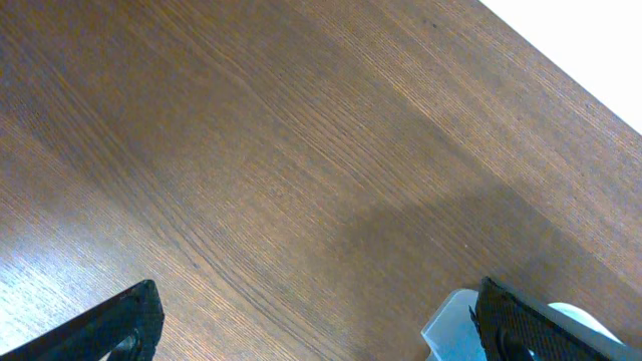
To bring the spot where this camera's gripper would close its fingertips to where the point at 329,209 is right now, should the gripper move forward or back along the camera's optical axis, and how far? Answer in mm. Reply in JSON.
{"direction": "forward", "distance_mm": 245}

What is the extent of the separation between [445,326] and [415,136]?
0.661ft

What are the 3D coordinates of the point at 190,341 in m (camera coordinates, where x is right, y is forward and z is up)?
(-0.131, 0.321, -0.159)

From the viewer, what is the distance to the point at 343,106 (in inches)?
13.81

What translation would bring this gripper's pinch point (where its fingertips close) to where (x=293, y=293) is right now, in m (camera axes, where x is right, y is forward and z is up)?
(-0.028, 0.236, -0.080)

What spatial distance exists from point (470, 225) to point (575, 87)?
205 mm

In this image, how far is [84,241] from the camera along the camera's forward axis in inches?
12.63

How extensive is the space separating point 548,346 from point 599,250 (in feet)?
1.292

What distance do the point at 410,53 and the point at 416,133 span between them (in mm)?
91

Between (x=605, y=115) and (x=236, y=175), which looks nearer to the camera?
(x=236, y=175)

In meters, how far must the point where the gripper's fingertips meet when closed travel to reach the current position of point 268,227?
0.246

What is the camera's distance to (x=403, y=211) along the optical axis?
34.6 cm

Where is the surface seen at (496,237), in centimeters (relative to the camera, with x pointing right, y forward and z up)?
(18.8, 35.1, -6.0)

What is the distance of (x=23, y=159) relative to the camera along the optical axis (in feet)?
1.059

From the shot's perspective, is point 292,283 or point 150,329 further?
point 292,283

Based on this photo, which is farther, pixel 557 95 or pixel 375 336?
pixel 557 95

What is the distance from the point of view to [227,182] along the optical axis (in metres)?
0.336

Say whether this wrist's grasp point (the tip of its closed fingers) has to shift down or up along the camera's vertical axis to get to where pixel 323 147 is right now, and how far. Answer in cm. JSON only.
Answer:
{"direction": "up", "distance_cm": 6.9}

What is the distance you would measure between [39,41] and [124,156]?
150mm

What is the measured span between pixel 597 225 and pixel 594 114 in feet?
0.414

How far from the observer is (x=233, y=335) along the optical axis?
1.062 ft

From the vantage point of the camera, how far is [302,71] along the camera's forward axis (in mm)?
351

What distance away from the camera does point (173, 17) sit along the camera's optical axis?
346 mm

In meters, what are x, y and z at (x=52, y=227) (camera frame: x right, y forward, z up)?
(-0.268, 0.320, -0.045)

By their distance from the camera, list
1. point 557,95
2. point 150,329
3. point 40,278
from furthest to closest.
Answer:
point 557,95 → point 40,278 → point 150,329

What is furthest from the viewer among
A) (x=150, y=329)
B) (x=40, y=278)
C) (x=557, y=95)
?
(x=557, y=95)

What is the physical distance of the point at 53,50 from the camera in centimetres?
33.4
